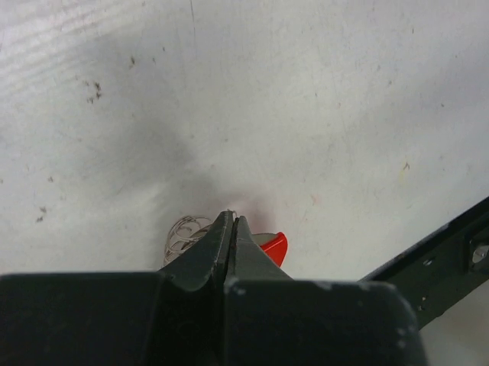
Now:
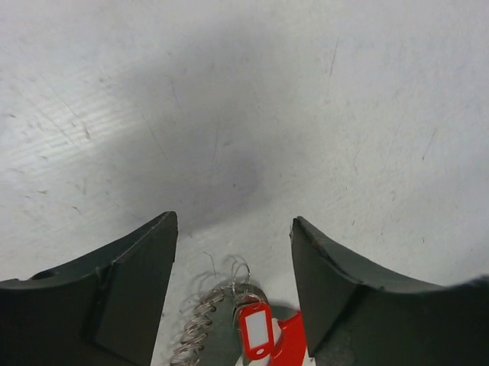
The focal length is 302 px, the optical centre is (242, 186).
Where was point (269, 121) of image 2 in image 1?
out of view
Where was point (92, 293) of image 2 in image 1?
on the gripper
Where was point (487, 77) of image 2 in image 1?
out of view
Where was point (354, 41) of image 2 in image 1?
out of view
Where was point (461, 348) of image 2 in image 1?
on the gripper
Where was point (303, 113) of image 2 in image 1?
out of view
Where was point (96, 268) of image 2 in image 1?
on the gripper
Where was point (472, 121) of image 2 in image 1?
out of view
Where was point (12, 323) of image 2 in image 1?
on the gripper
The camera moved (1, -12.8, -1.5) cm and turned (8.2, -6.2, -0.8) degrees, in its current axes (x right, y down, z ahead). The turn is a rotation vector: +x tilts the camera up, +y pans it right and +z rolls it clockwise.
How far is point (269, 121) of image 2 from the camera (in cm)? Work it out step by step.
In image 1: out of view, so can't triangulate
Depth by eye ≈ 17.9 cm
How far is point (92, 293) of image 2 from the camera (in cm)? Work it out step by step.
In image 1: it moves with the camera, so can't triangulate
Depth by eye ≈ 6.8 cm
